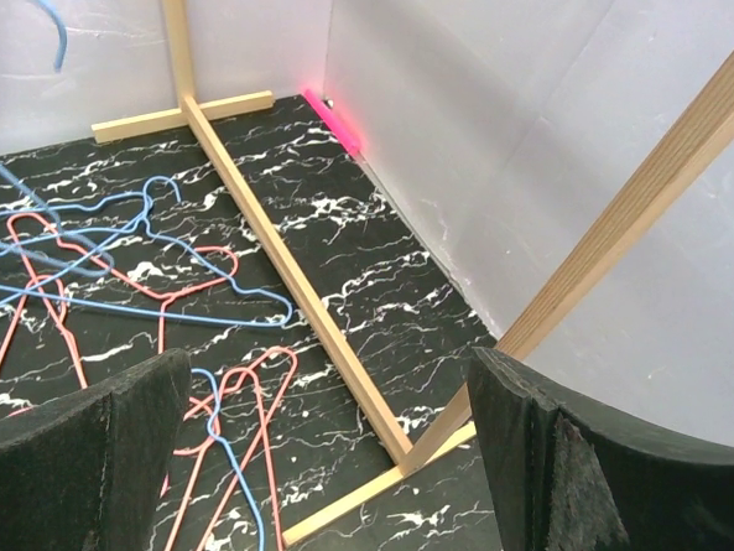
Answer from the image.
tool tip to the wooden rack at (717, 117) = 13.8 cm
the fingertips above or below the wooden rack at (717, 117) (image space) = below
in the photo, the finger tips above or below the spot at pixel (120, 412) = above
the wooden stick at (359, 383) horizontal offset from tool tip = 1.4 cm to the right
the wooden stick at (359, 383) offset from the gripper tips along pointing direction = 17.3 cm
